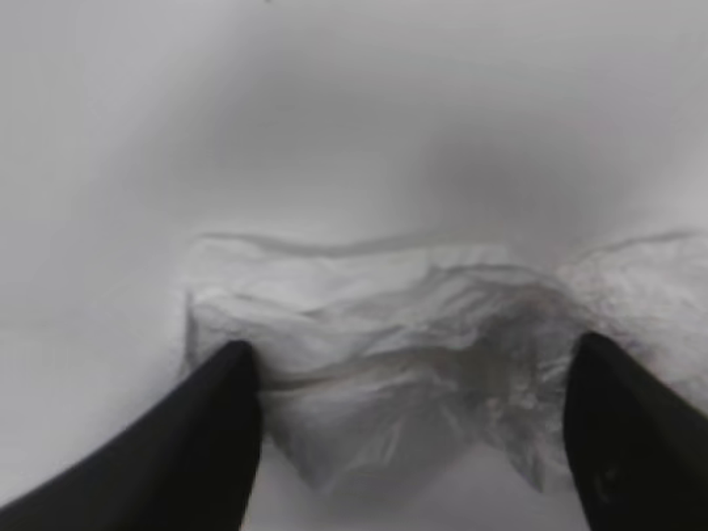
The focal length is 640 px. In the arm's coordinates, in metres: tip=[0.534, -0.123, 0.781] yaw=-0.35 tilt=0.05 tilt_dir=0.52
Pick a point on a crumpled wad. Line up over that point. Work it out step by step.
Crumpled wad: at (498, 349)
Going straight down, the gripper lands at: (416, 394)
Error right in the picture ≈ 0.016 m
Error up in the picture ≈ 0.009 m
Picture right, in the arm's axes = (cos(yaw), sin(yaw)) = (cos(-0.35), sin(-0.35)) = (0.939, -0.343)
Picture up, in the arm's axes = (-sin(yaw), cos(yaw)) = (0.343, 0.939)
Move = error right · picture right + error up · picture up = 0.016 · (0.939, -0.343) + 0.009 · (0.343, 0.939) = (0.018, 0.003) m
Goal = tip + move = (0.534, -0.123) + (0.018, 0.003) = (0.552, -0.120) m
Distance to move = √(0.018² + 0.003²) = 0.018 m
Lined up before moving (within 0.02 m)? 0.018 < 0.02, so yes
